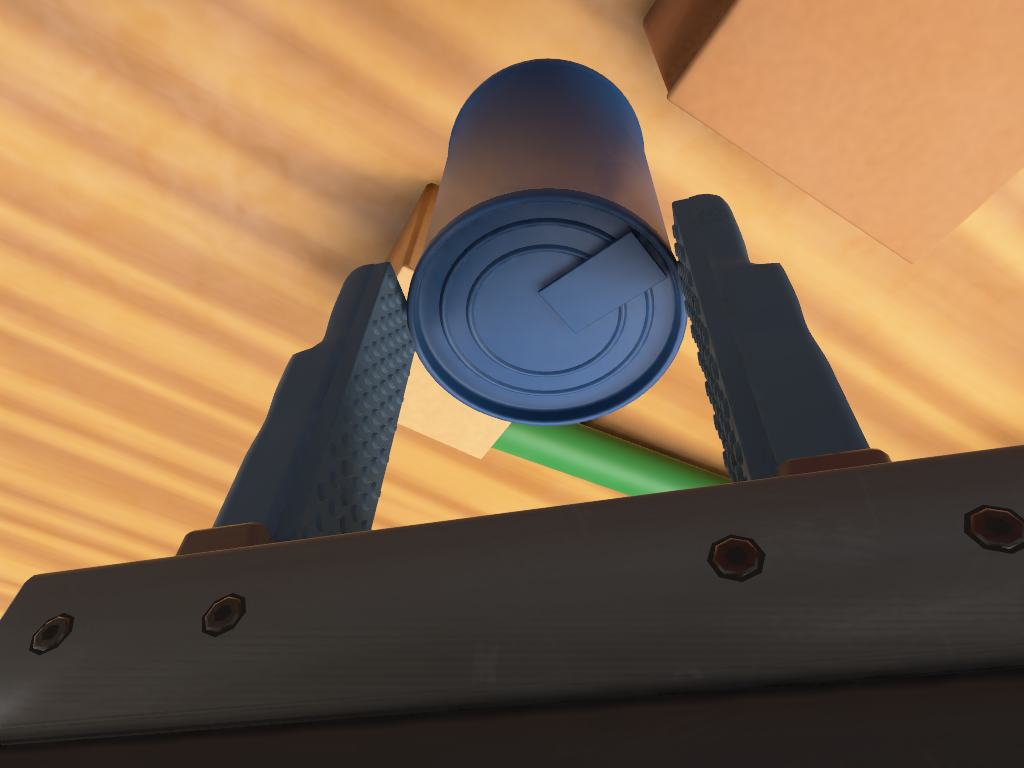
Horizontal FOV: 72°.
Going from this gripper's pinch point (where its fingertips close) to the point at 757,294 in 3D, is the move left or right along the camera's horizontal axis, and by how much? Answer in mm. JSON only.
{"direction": "right", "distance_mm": 33}

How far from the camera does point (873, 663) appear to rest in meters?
0.052

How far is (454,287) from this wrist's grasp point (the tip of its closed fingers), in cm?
1.8

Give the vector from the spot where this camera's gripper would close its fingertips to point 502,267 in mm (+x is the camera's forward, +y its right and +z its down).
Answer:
(-3, -7, 0)

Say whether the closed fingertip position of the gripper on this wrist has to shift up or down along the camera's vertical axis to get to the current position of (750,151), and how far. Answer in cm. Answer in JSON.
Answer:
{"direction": "up", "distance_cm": 6.2}

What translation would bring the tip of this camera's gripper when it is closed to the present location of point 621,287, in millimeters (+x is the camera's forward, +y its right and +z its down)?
(-3, 18, 4)

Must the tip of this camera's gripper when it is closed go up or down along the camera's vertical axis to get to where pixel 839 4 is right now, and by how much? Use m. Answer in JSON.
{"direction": "up", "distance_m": 0.100}

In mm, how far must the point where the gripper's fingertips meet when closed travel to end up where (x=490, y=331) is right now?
18

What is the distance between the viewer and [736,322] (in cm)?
10.5

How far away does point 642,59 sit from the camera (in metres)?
0.339

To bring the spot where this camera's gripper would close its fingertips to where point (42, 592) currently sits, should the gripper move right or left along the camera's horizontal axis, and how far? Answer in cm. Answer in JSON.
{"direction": "left", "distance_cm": 5.9}

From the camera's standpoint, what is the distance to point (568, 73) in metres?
0.196

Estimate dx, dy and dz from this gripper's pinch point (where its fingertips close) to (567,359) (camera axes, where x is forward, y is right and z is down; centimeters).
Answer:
(1.3, 0.8, 1.9)

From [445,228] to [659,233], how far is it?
1.76 inches

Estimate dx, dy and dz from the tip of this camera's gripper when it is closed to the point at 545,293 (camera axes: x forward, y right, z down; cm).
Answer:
(-0.1, 0.2, 0.5)

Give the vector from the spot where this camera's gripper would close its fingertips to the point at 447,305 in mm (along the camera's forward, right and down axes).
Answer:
(4, -20, 7)

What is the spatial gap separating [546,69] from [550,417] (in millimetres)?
99

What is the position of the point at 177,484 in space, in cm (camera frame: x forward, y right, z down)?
(55.9, -26.6, 8.0)

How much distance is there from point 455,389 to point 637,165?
2.73 inches

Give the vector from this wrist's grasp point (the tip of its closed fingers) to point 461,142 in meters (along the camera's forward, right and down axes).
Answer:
(0.031, -0.018, -0.039)
